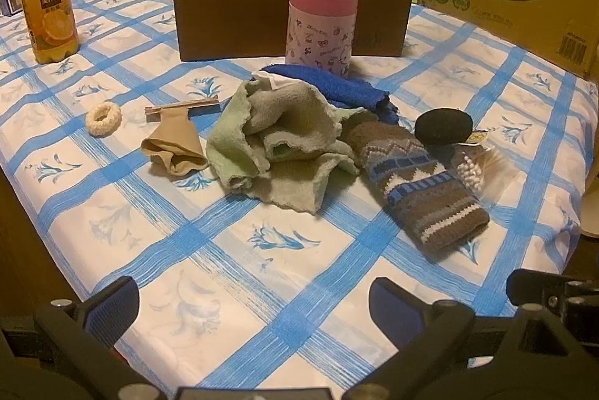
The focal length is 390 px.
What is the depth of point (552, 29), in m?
0.545
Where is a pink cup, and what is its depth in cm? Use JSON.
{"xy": [324, 0], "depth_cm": 40.2}
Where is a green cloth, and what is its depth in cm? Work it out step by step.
Pixel: (275, 148)
Opposite edges: (266, 201), (307, 83)
Size in the image = √((307 − 266)² + (201 − 83)²) = 125 px
Physical size ≈ 11.0 cm
Depth = focal length × physical size ÷ size in the image = 390 × 11.0 ÷ 125 = 34.3 cm
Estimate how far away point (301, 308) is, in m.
0.279
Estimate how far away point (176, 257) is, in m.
0.311
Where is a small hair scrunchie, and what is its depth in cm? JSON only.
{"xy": [105, 117], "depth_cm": 44.6}
